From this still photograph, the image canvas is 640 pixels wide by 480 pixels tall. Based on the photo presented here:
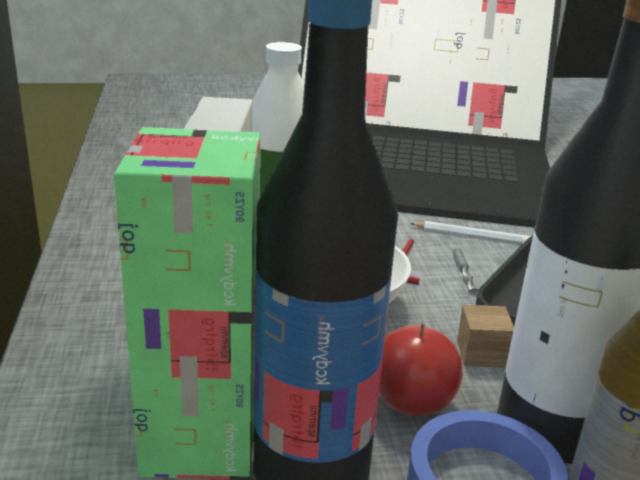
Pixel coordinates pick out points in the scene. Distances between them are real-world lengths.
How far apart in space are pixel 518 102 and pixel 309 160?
2.393 ft

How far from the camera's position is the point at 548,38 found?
1.026 m

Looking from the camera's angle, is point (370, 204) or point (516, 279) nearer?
point (370, 204)

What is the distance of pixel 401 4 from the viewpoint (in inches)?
41.41

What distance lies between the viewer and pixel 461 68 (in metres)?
1.037

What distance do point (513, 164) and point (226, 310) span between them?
0.632 m

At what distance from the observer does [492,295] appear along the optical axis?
2.244 feet

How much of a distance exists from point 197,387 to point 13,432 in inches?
6.04

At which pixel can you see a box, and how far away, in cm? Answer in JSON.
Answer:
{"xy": [190, 298], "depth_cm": 41.0}

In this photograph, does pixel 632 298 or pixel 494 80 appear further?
pixel 494 80

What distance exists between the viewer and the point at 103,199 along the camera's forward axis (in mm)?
830

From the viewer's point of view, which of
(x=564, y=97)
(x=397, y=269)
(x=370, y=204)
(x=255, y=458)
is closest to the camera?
(x=370, y=204)

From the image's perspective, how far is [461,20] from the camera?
104.1cm

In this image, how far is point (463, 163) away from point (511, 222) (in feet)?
0.496

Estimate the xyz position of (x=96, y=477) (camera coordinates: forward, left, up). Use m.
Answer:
(0.469, 0.140, -0.149)

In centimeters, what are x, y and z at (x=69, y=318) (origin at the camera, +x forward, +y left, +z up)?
(62.2, 20.9, -6.5)

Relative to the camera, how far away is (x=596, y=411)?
428 millimetres

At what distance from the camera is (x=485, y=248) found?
77.3 cm
